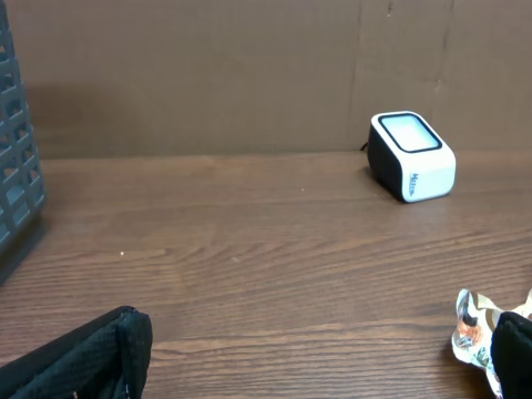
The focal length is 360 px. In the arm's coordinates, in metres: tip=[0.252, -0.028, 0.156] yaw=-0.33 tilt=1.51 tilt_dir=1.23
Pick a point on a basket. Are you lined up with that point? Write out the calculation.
Basket: pixel (2, 186)
Going straight down, the gripper lands: below the picture
Gap right in the picture ≈ -0.271 m
Gap up in the picture ≈ 0.211 m
Picture right, in the arm's axes = (cos(yaw), sin(yaw)) = (cos(-0.33), sin(-0.33)) = (0.946, -0.324)
Picture up, in the arm's axes = (-sin(yaw), cos(yaw)) = (0.324, 0.946)
Move = gap right × picture right + gap up × picture up = -0.271 × (0.946, -0.324) + 0.211 × (0.324, 0.946) = (-0.188, 0.287) m
Target = tip + move = (0.252, -0.028) + (-0.188, 0.287) = (0.064, 0.259) m
Distance to move = √((-0.188)² + 0.287²) = 0.343 m
Lined up (within 0.02 m)? 0.343 ≥ 0.02, so no
